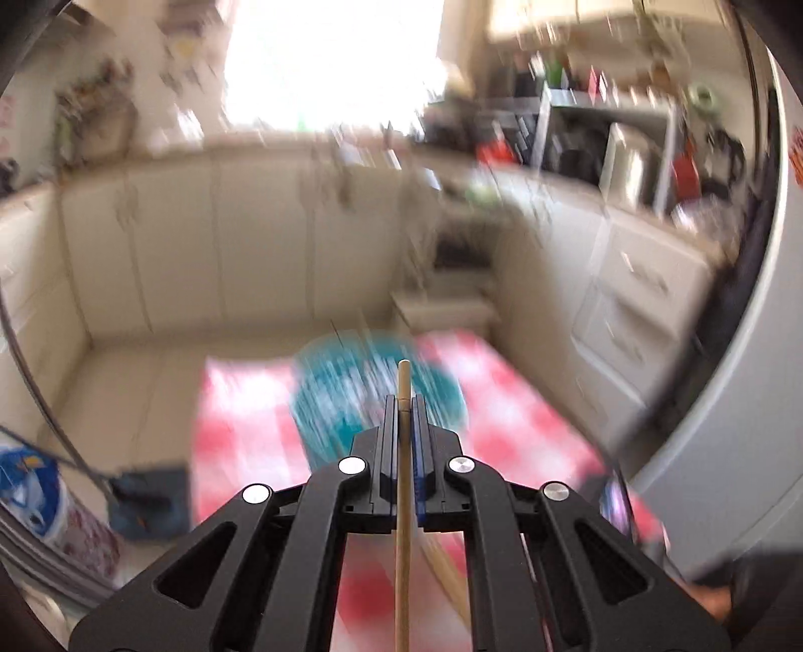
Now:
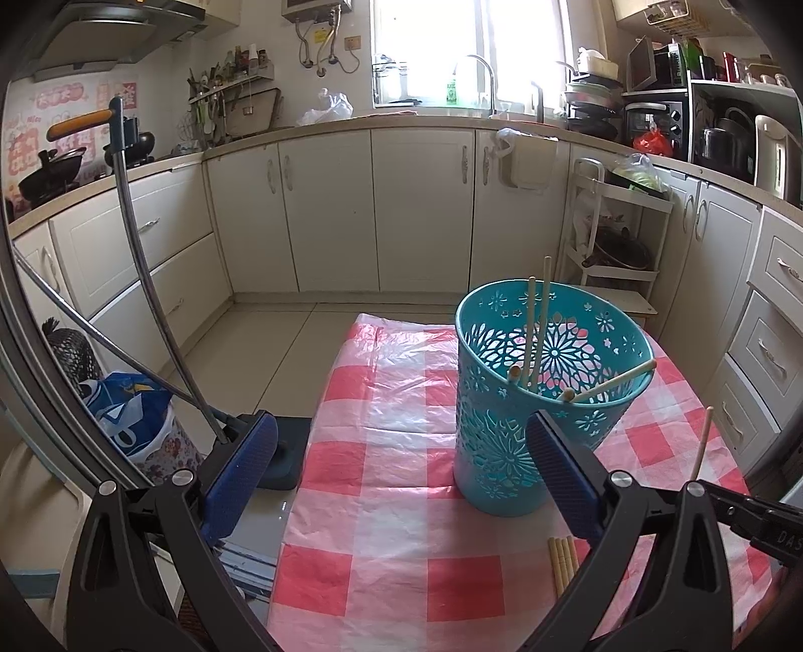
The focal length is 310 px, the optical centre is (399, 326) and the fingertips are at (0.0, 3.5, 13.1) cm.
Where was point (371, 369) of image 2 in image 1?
[228, 417]
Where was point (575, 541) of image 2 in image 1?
[444, 544]
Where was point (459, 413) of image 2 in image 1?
[307, 451]
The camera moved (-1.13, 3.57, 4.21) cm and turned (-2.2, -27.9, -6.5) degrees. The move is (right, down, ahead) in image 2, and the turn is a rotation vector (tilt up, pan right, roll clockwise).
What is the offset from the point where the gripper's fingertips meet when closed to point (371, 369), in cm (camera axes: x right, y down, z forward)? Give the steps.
Same point in image 1: (228, 417)
Lens distortion: too large to triangulate
Estimated depth: about 36.9 cm
Right of the camera = (x - centre x) * depth / focal length = (371 - 399) * 36.9 / 310 = -3.3 cm
Down from the camera = (y - centre y) * depth / focal length = (369 - 326) * 36.9 / 310 = 5.1 cm
Offset = (right, down, depth) - fingertips = (-3.3, 5.1, 36.9) - (0.0, 3.5, 13.1) = (-3.3, 1.6, 23.8) cm
Is that point where the fingertips would close? no
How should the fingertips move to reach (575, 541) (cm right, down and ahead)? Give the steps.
Same point in image 1: (444, 544)
Lens distortion: too large to triangulate
Estimated depth: about 18.0 cm
Right of the camera: about 14.7 cm
Down from the camera: about 18.1 cm
Offset = (right, down, depth) - fingertips = (14.7, 18.1, 18.0) - (0.0, 3.5, 13.1) = (14.7, 14.6, 4.9) cm
Is that point where the fingertips would close? no
